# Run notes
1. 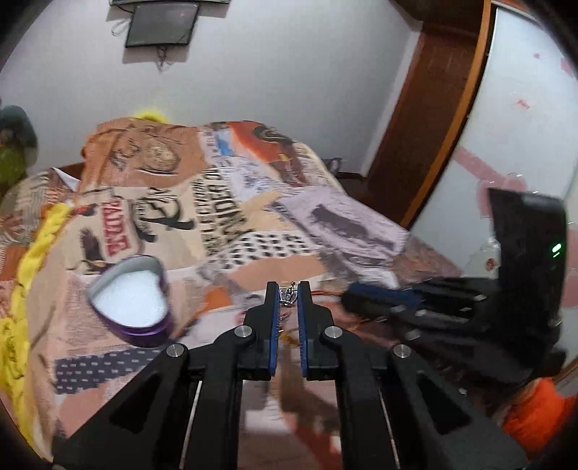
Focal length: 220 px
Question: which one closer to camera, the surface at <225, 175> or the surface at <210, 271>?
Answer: The surface at <210, 271>

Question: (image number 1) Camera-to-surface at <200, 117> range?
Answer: 122.9 centimeters

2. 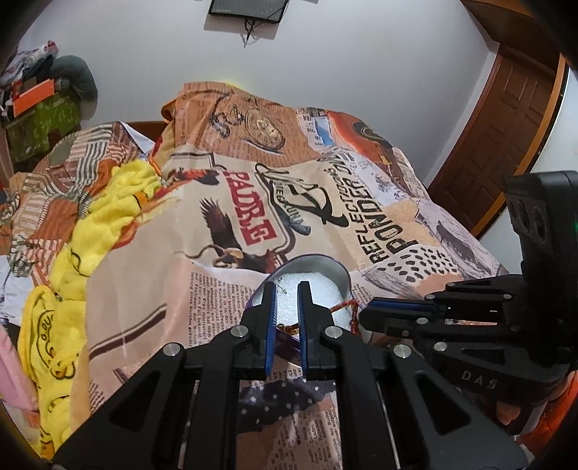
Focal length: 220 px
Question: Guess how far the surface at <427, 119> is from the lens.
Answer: 147.6 centimeters

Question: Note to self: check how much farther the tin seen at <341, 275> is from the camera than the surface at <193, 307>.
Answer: 4.2 centimeters

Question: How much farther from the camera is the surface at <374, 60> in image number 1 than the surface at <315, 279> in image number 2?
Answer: 121.4 centimeters

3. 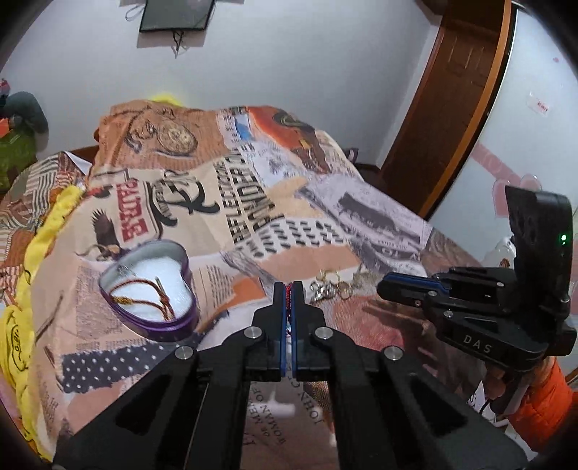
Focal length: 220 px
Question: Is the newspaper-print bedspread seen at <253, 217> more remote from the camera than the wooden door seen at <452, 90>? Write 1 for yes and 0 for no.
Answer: 0

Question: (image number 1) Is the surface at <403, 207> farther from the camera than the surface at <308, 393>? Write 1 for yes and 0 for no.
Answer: 1

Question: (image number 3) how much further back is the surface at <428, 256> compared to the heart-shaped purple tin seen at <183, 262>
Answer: 11.1 centimeters

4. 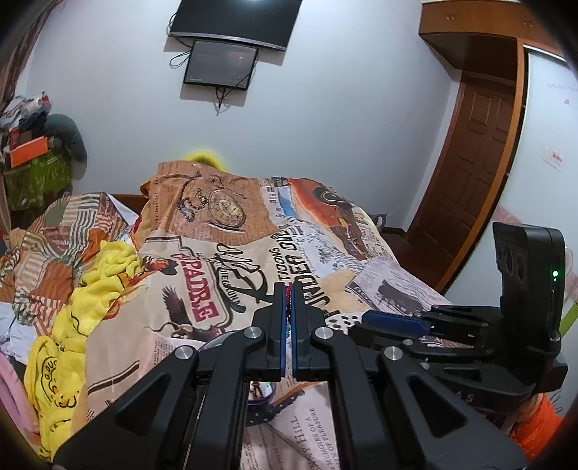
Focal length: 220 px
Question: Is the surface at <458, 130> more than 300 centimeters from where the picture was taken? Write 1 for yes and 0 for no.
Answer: 0

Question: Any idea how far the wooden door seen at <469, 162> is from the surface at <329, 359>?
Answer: 219.6 centimeters

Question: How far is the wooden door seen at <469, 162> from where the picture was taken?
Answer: 142.2 centimeters

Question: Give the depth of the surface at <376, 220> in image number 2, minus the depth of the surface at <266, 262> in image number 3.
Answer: 10.4 centimeters

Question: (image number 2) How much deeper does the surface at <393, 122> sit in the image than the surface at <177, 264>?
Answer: 130.1 centimeters

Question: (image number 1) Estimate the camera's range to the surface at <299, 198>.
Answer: 45.2 centimeters

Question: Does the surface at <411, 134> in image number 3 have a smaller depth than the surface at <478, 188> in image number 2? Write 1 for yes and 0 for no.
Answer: 0

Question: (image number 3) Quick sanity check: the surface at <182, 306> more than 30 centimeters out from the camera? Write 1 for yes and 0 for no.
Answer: 0

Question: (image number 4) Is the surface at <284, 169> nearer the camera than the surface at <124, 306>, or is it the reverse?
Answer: The surface at <124, 306>

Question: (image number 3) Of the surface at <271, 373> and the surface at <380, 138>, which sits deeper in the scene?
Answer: The surface at <380, 138>

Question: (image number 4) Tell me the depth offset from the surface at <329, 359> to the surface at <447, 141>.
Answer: 157.5 centimeters

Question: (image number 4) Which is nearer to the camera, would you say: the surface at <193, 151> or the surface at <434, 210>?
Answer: The surface at <193, 151>

